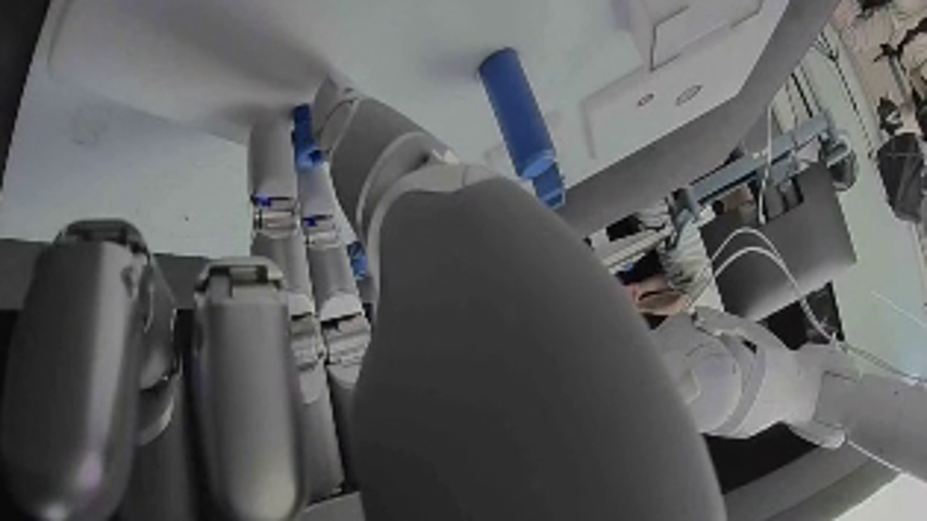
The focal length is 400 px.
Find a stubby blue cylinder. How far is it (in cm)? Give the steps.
Position in the image: (525, 136)
Opposite edges: (493, 53), (540, 171)
Size in pixels = sqrt((540 - 493)^2 + (171 - 53)^2) = 127 px
Real size: about 4.3 cm
Depth = focal length * real size / size in pixels = 400 * 4.3 / 127 = 13.5 cm
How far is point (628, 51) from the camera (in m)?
0.183
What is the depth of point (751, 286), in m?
1.139
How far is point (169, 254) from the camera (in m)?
0.205
